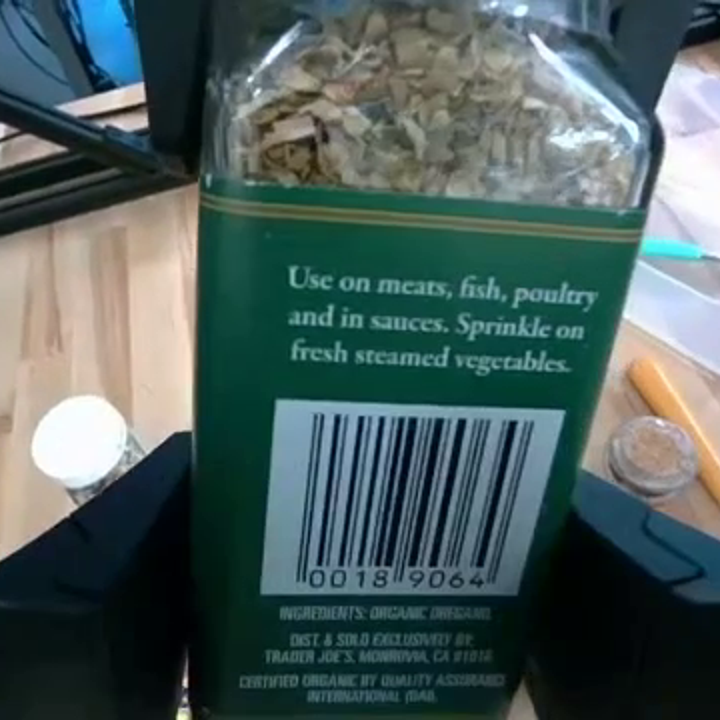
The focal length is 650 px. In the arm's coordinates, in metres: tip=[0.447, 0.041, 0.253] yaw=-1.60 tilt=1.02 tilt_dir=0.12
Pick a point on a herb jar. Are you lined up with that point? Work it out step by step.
Herb jar: at (425, 343)
Where the gripper would land if lowered straight down: (354, 466)
Gap right in the picture ≈ 0.013 m
Gap up in the picture ≈ -0.012 m (measured in the arm's xy plane; from this camera angle, the point appears above the landing spot)
Picture right, in the arm's axes = (cos(yaw), sin(yaw)) = (cos(-1.60), sin(-1.60)) = (-0.029, -1.000)
Picture up, in the arm's axes = (-sin(yaw), cos(yaw)) = (1.000, -0.029)
Move = gap right × picture right + gap up × picture up = 0.013 × (-0.029, -1.000) + (-0.012) × (1.000, -0.029) = (-0.012, -0.013) m
Goal = tip + move = (0.447, 0.041) + (-0.012, -0.013) = (0.435, 0.028) m
Length of the move = √((-0.012)² + (-0.013)²) = 0.018 m
Lined up (within 0.02 m)? 0.018 < 0.02, so yes
